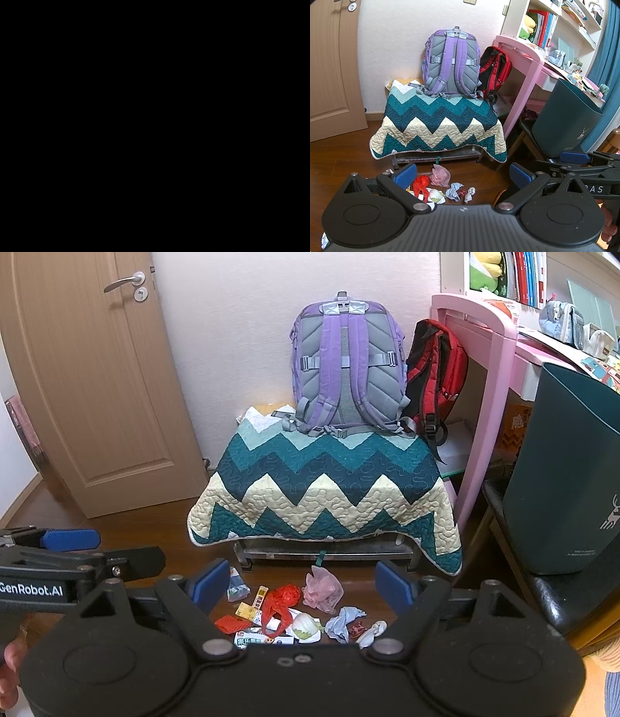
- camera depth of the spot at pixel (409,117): 63.9 cm
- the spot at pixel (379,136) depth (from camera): 56.2 cm
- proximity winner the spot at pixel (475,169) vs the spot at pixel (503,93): The spot at pixel (475,169)
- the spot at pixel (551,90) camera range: 59.2 cm
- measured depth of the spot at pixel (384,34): 66.6 cm
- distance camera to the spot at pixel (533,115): 100.9 cm
